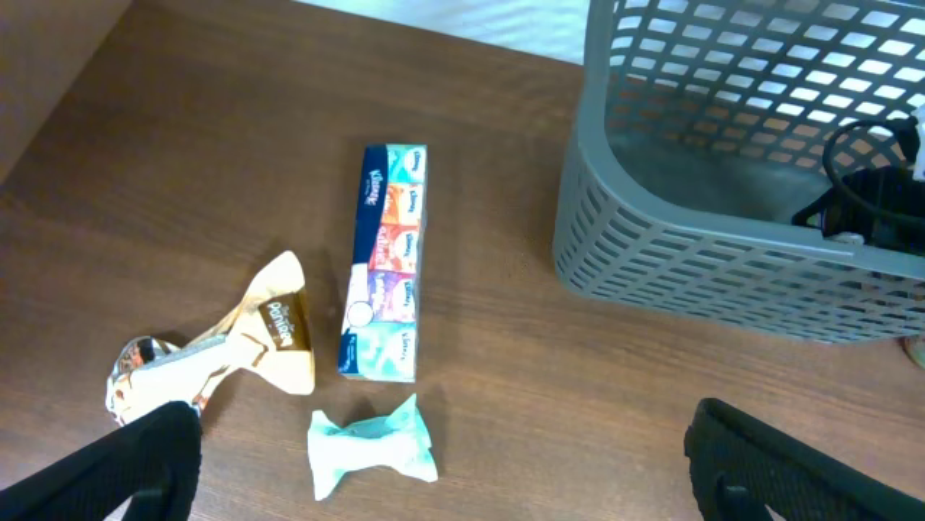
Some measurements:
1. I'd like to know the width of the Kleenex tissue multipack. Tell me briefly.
71 mm, roughly.
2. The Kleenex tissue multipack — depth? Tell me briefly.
Estimated at 493 mm.
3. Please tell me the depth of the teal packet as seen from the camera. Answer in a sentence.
It's roughly 430 mm from the lens.
